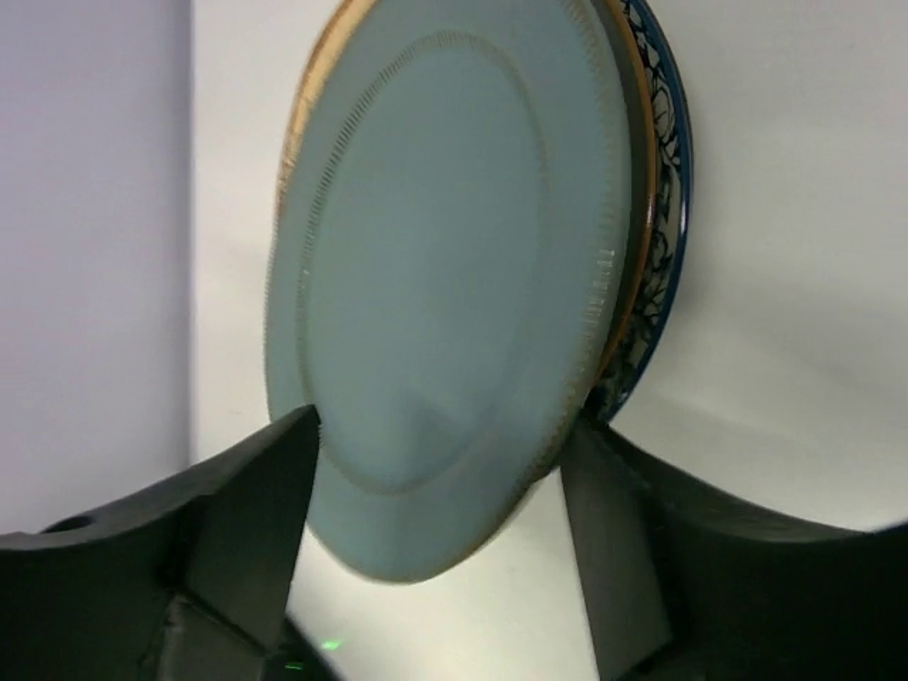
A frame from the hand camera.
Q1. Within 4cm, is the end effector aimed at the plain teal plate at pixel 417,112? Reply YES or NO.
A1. YES.

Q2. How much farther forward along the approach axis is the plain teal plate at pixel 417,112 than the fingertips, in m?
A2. Approximately 0.140m.

